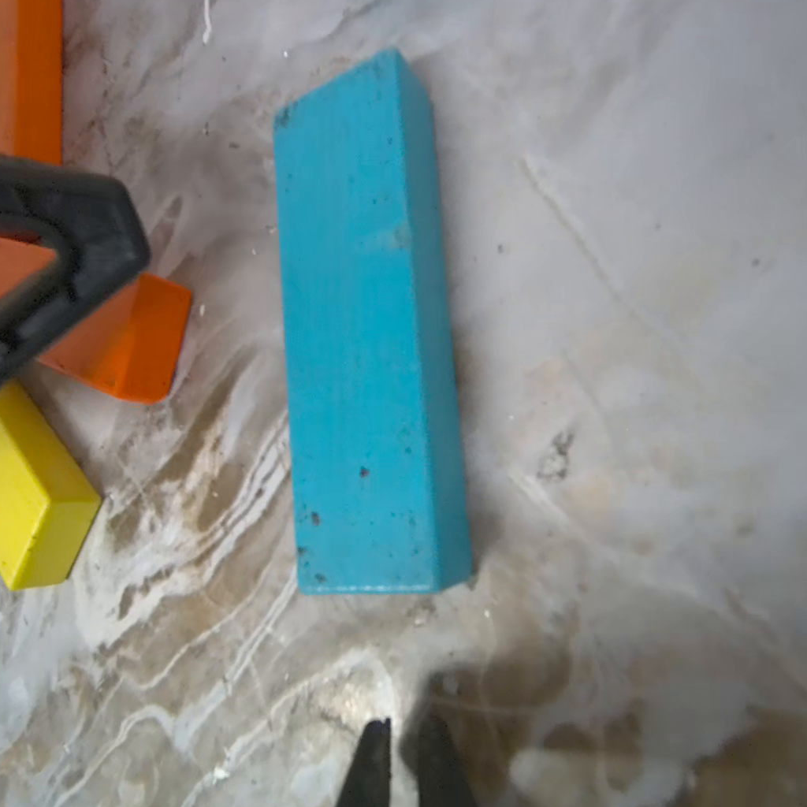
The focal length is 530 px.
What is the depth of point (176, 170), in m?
0.143
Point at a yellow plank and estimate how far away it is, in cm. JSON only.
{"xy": [31, 500], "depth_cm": 13.9}
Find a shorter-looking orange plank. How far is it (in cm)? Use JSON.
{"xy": [26, 31], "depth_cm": 16.4}
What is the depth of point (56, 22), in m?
0.173
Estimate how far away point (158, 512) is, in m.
0.137
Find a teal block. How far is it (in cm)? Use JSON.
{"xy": [378, 461], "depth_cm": 8.9}
